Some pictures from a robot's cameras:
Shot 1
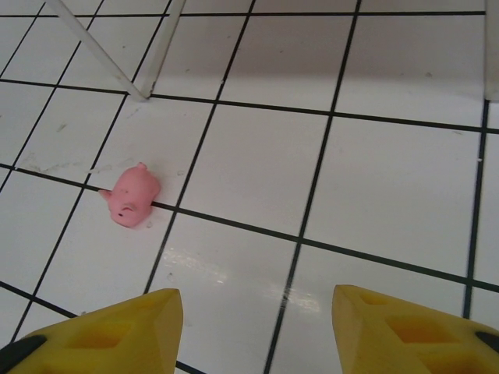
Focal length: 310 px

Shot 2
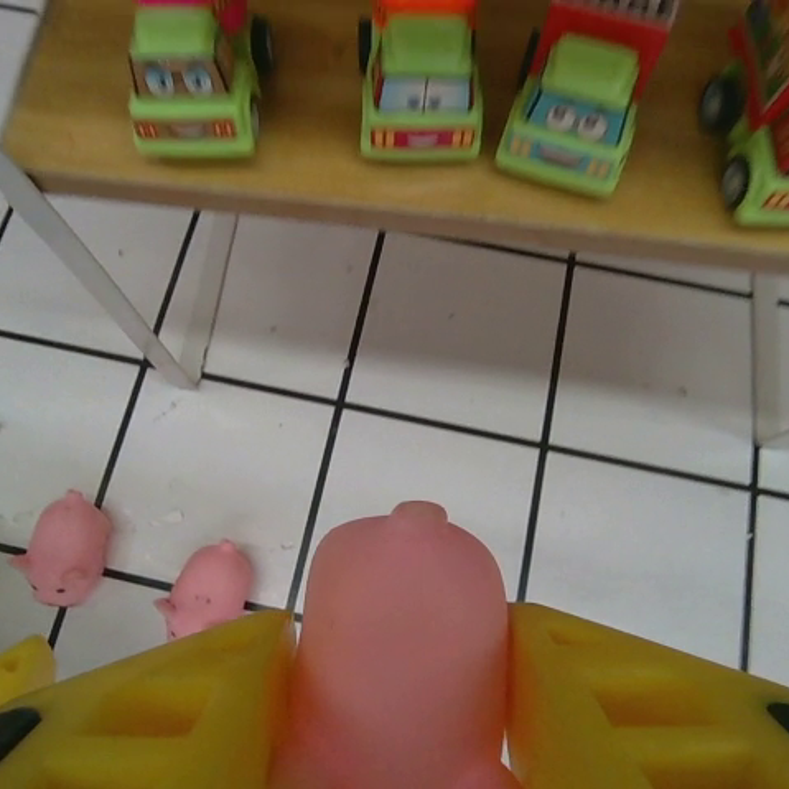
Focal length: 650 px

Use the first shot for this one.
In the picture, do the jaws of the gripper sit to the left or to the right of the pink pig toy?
right

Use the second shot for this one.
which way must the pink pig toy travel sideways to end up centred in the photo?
right

